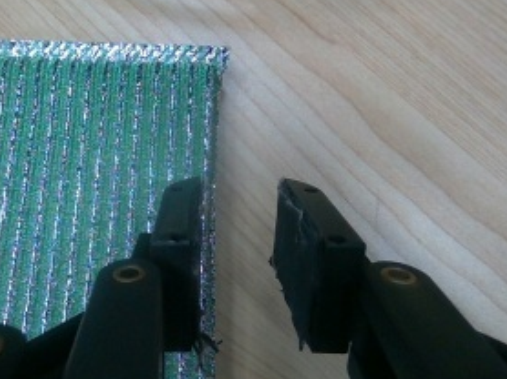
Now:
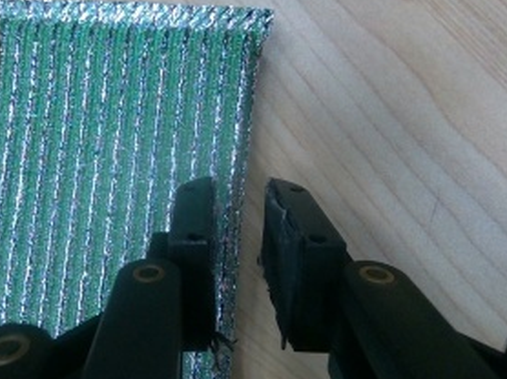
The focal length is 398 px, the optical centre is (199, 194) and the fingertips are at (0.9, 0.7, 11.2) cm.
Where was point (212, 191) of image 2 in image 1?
[198, 192]
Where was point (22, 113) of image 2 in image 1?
[7, 137]
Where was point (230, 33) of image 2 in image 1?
[195, 65]
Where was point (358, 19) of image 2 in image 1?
[296, 57]
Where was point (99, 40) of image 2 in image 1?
[80, 73]
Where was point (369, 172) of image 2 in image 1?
[319, 179]
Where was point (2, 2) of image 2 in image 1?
out of view
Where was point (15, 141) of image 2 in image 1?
out of view
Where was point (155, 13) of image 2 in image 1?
[129, 51]
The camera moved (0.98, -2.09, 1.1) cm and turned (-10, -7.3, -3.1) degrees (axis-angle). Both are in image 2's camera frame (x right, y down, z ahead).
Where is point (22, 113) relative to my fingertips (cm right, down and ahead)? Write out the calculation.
Same point in image 1: (7, 137)
Lens distortion: small
Corrected for the turn = (7, 137) rotated by (10, 7.3, 3.1) degrees = (65, 59)
Parallax in y = 59 - 113 = -54 px
Pixels from centre = 59 - 194 = -135 px
Depth = (focal length * move down - pixels from centre * move ahead) / parallax = (398 * (-2.09) - (-135) * 1.1) / (-54) = (-831.82 - (-148.5)) / (-54) = -683.32 / (-54) = 12.7 cm
Right of the camera = (x - centre x) * depth / focal length = (22 - 199) * 12.7 / 398 = -5.6 cm
Down from the camera = (y - centre y) * depth / focal length = (113 - 194) * 12.7 / 398 = -2.6 cm
Offset = (right, down, depth) - fingertips = (-5.6, -2.6, 12.7) - (0.9, 0.7, 11.2) = (-6.5, -3.3, 1.5) cm
Between the fingers? no
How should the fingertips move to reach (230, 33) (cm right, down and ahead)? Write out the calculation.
Same point in image 1: (195, 65)
Lens distortion: small
Corrected for the turn = (195, 65) rotated by (10, 7.3, 3.1) degrees = (257, -17)
Parallax in y = -17 - 33 = -50 px
Pixels from centre = -17 - 194 = -211 px
Depth = (focal length * move down - pixels from centre * move ahead) / parallax = (398 * (-2.09) - (-211) * 1.1) / (-50) = (-831.82 - (-232.1)) / (-50) = -599.72 / (-50) = 12.0 cm
Right of the camera = (x - centre x) * depth / focal length = (230 - 199) * 12.0 / 398 = 0.9 cm
Down from the camera = (y - centre y) * depth / focal length = (33 - 194) * 12.0 / 398 = -4.9 cm
Offset = (right, down, depth) - fingertips = (0.9, -4.9, 12.0) - (0.9, 0.7, 11.2) = (0.0, -5.6, 0.8) cm
Between the fingers? no
